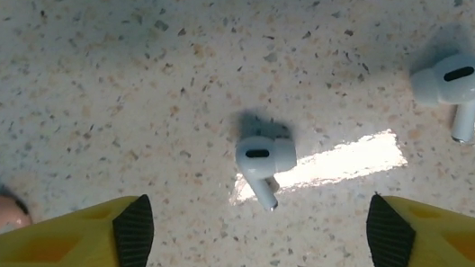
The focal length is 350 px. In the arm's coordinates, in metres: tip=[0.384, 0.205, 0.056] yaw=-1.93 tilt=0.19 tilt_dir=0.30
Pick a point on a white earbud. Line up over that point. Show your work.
White earbud: at (264, 156)
Going straight down, the gripper lands at: (269, 154)
Gap right in the image ≈ -0.002 m
Gap up in the image ≈ -0.001 m
Image right, in the arm's axes = (cos(yaw), sin(yaw)) = (cos(-1.93), sin(-1.93)) = (-0.352, -0.936)
Image up, in the arm's axes = (-sin(yaw), cos(yaw)) = (0.936, -0.352)
Move = gap right * image right + gap up * image up = -0.002 * (-0.352, -0.936) + (-0.001) * (0.936, -0.352) = (0.000, 0.002) m
Goal = tip + move = (0.384, 0.205) + (0.000, 0.002) = (0.384, 0.207) m
Length of the move = sqrt(0.000^2 + 0.002^2) = 0.002 m
Lined up to begin with (within 0.02 m)? 0.002 < 0.02, so yes
